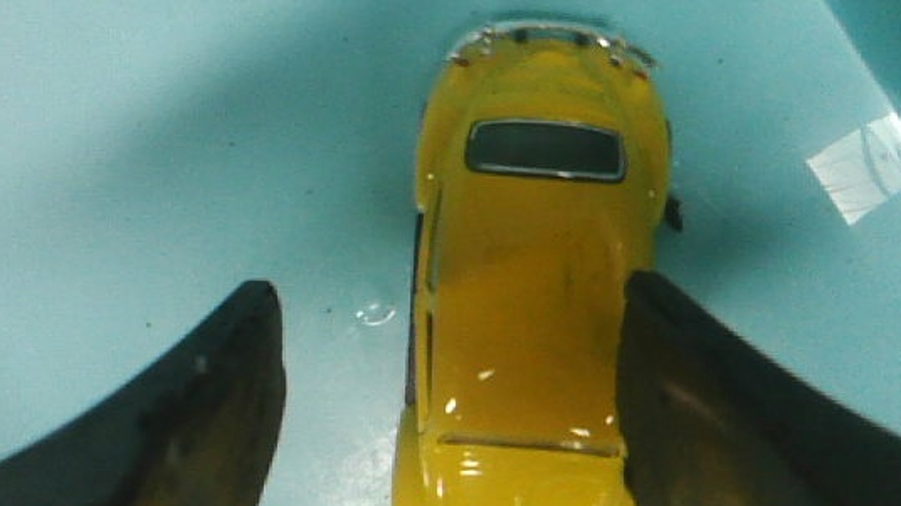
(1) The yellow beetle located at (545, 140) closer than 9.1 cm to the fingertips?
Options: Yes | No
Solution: Yes
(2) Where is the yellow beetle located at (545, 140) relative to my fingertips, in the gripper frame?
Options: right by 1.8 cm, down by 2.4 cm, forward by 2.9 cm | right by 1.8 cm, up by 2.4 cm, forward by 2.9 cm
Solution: right by 1.8 cm, up by 2.4 cm, forward by 2.9 cm
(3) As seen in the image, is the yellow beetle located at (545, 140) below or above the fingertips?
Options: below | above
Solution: above
